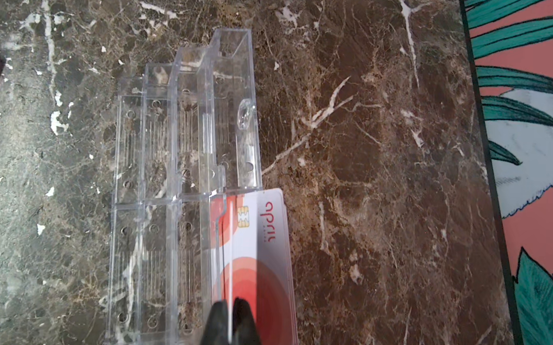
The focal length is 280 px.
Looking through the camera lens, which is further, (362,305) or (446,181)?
(446,181)

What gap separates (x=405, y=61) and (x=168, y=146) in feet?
0.960

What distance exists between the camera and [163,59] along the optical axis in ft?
0.835

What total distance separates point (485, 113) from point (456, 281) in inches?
8.56

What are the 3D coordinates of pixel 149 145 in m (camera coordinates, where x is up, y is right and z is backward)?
(0.023, -0.116, -0.236)

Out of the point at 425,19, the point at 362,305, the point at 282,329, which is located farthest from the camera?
the point at 425,19

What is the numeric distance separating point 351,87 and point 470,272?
214 millimetres

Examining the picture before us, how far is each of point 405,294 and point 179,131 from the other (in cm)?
25.9

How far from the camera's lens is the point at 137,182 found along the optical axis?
0.744 feet

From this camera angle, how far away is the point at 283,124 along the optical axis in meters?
0.286

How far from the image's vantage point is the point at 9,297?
0.592 feet

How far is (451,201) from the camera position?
0.337 meters

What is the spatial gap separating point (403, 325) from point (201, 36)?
0.328 meters

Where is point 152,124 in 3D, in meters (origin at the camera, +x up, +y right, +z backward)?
(0.042, -0.116, -0.240)

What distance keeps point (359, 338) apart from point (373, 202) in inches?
4.61

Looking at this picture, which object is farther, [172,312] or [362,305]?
[362,305]

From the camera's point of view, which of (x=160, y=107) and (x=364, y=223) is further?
(x=364, y=223)

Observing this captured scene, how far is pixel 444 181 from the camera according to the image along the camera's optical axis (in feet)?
1.113

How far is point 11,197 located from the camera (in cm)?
19.0

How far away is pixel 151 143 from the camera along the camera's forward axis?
236 mm

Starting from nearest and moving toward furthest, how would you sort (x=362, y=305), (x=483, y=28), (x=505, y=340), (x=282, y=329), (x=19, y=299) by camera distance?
1. (x=282, y=329)
2. (x=19, y=299)
3. (x=362, y=305)
4. (x=505, y=340)
5. (x=483, y=28)

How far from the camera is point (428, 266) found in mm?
311

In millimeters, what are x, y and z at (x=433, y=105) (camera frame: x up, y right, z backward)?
(75, 178, -357)
